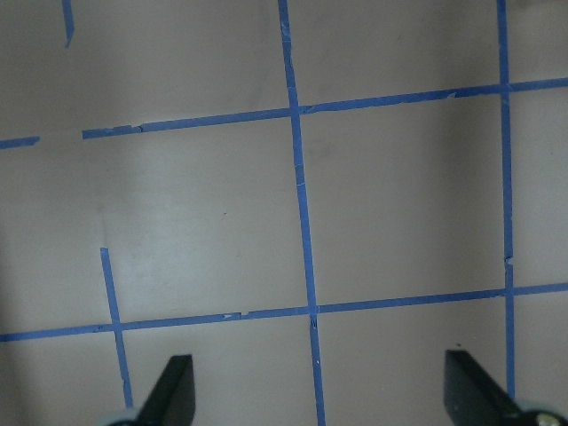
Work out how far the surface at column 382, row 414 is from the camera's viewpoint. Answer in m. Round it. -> 0.52 m.
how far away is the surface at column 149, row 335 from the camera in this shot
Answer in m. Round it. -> 0.52 m.
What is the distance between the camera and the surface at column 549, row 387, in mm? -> 511 mm.
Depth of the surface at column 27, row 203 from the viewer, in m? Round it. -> 0.50 m.
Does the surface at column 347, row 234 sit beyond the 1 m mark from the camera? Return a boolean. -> False
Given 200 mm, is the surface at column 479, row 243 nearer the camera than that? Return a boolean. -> False
